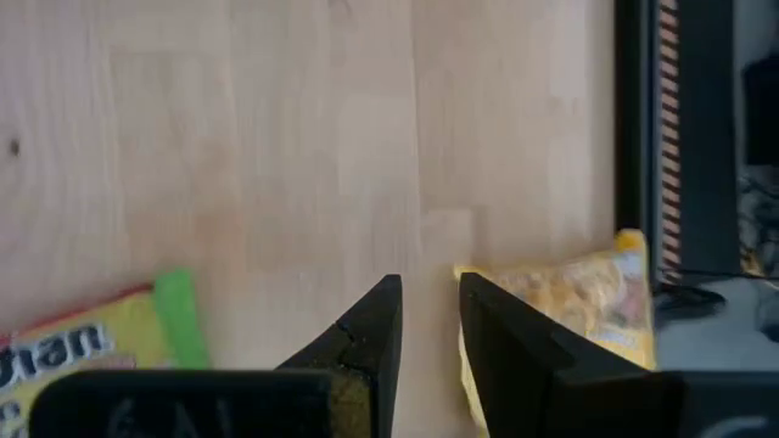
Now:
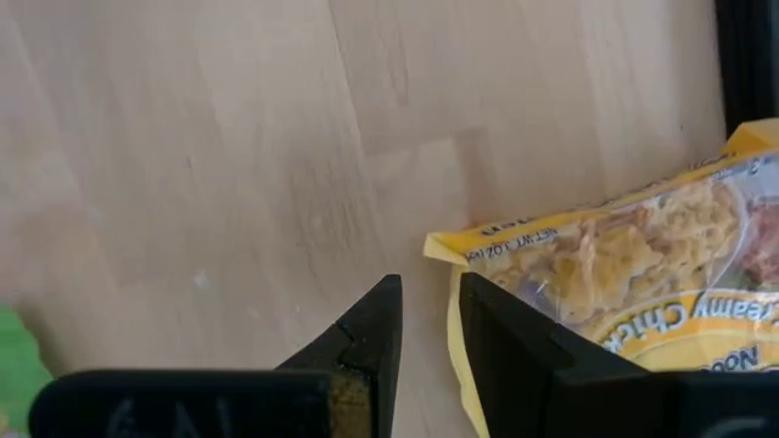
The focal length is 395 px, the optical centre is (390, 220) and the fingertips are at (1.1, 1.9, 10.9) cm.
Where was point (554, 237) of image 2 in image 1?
[528, 279]
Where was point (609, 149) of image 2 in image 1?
[554, 234]
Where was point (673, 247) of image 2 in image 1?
[586, 295]
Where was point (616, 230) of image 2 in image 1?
[560, 280]
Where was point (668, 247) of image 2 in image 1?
[584, 295]
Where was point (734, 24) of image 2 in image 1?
[623, 171]
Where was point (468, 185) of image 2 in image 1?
[474, 242]
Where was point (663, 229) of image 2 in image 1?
[583, 283]
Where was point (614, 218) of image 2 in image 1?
[560, 272]
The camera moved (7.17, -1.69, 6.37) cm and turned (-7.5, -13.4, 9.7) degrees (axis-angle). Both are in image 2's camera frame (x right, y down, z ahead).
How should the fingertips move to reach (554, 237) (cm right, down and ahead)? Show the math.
Match in image 1: (528, 279)
Lens distortion: small
With the camera's turn undone = (528, 279) rotated by (7.5, 13.4, -9.7) degrees = (646, 196)
Disparity in x = 646 - 554 = 92 px
Pixels from centre = 646 - 390 = 256 px
Depth = (focal length × move right - pixels from centre × move ahead) / disparity = (395 × 7.17 - 256 × 6.37) / 92 = (2832.15 - 1630.72) / 92 = 1201.43 / 92 = 13.1 cm
Right of the camera = (x - centre x) × depth / focal length = (554 - 390) × 13.1 / 395 = 5.4 cm
Down from the camera = (y - centre y) × depth / focal length = (237 - 220) × 13.1 / 395 = 0.6 cm
From the fingertips = (right, down, depth) - fingertips = (5.4, 0.6, 13.1) - (1.1, 1.9, 10.9) = (4.3, -1.3, 2.2) cm
Would the fingertips close on that exact spot? no
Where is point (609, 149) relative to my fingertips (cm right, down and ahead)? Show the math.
Match in image 1: (554, 234)
Lens distortion: small
With the camera's turn undone = (554, 234) rotated by (7.5, 13.4, -9.7) degrees = (674, 140)
Disparity in x = 674 - 609 = 65 px
Pixels from centre = 674 - 390 = 284 px
Depth = (focal length × move right - pixels from centre × move ahead) / disparity = (395 × 7.17 - 284 × 6.37) / 65 = (2832.15 - 1809.08) / 65 = 1023.07 / 65 = 15.7 cm
Right of the camera = (x - centre x) × depth / focal length = (609 - 390) × 15.7 / 395 = 8.7 cm
Down from the camera = (y - centre y) × depth / focal length = (149 - 220) × 15.7 / 395 = -2.8 cm
From the fingertips = (right, down, depth) - fingertips = (8.7, -2.8, 15.7) - (1.1, 1.9, 10.9) = (7.6, -4.7, 4.8) cm
Would the fingertips close on that exact spot? no
